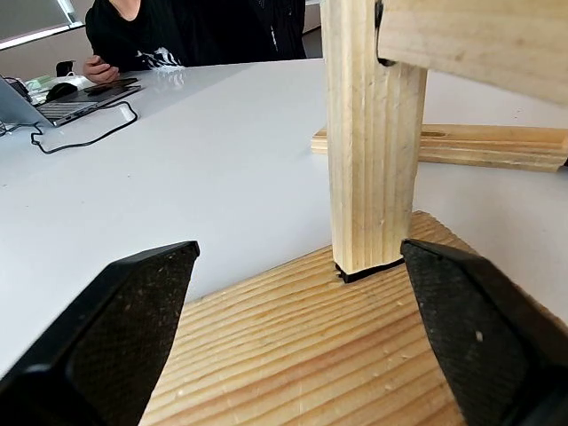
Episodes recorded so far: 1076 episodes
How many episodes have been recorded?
1076 episodes

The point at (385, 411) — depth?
~102 mm

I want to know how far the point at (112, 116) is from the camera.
~529 mm

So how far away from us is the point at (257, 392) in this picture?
~116 mm

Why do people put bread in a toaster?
They do it to make the bread warm, brown and crisp.

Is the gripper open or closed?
The gripper is open, with its two black fingers spread apart.

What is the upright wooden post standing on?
It is standing on a flat wooden board.

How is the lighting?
Bright indoor light

